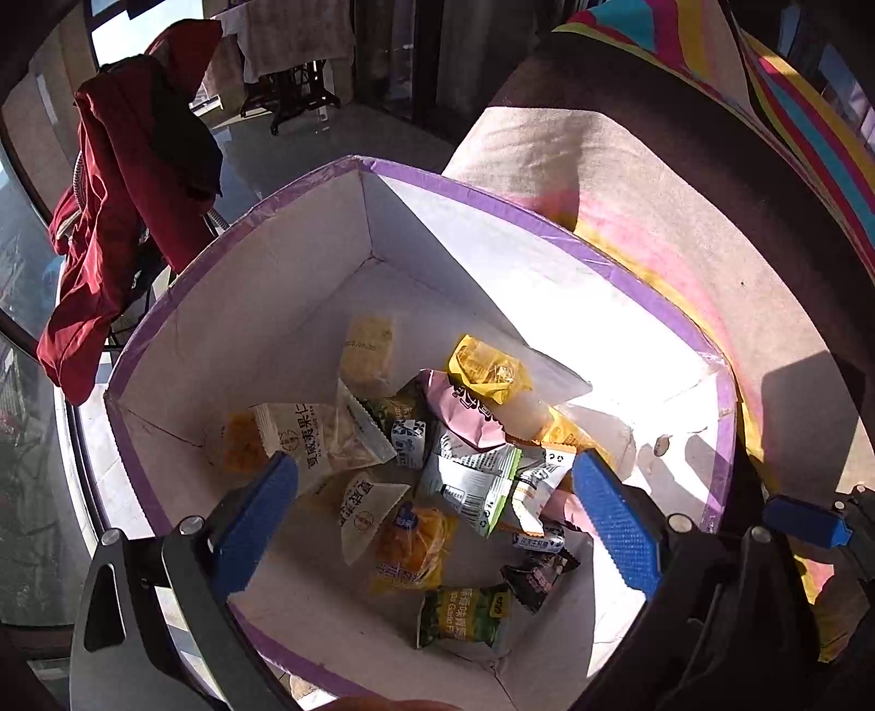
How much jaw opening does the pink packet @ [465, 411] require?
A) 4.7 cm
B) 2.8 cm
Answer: B)
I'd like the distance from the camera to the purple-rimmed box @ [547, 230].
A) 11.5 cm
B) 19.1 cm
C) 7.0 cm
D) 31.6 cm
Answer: B)
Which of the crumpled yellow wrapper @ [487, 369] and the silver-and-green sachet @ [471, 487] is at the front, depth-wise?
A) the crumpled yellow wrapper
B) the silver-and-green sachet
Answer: B)
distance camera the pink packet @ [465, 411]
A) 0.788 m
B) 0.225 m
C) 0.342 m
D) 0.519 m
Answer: B)
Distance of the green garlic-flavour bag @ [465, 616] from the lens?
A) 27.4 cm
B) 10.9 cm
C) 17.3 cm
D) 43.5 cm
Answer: C)
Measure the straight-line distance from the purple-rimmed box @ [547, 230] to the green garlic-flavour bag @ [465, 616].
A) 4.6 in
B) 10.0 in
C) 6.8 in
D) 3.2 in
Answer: B)
